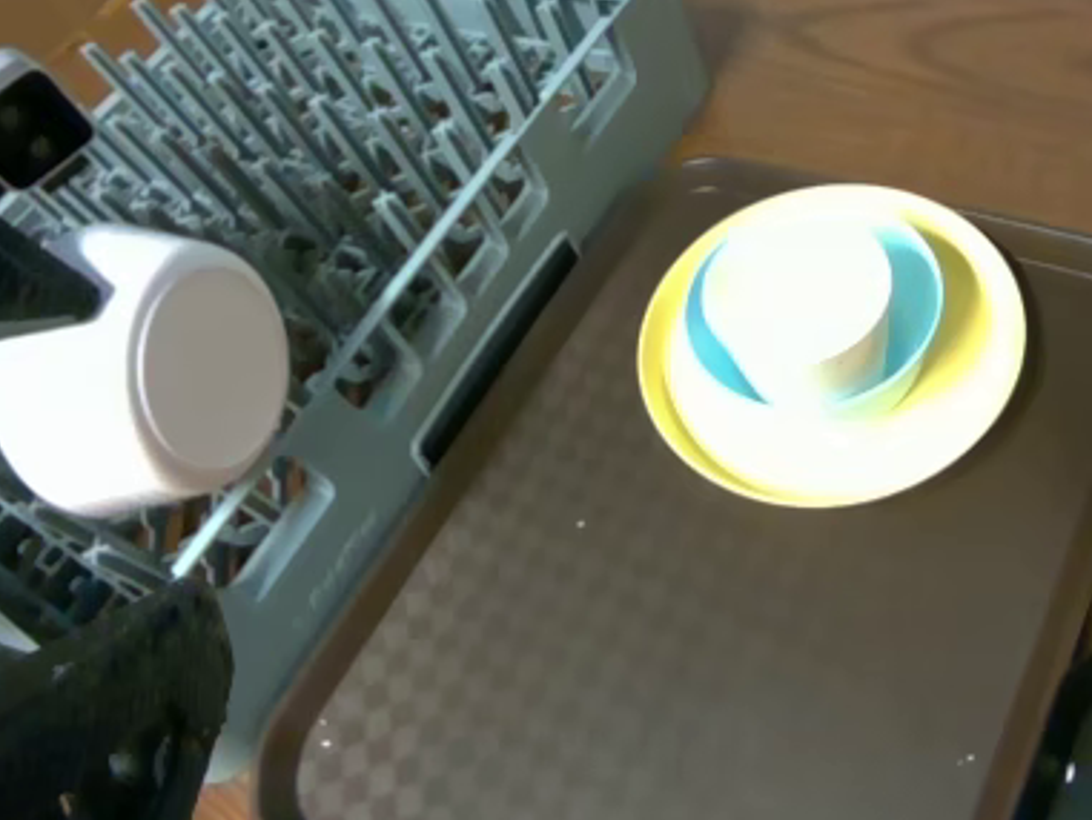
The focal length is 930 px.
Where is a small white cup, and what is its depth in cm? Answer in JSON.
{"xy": [139, 397], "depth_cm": 31.8}
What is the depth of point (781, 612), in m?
0.39
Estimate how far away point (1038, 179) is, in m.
0.49
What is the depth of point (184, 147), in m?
0.61
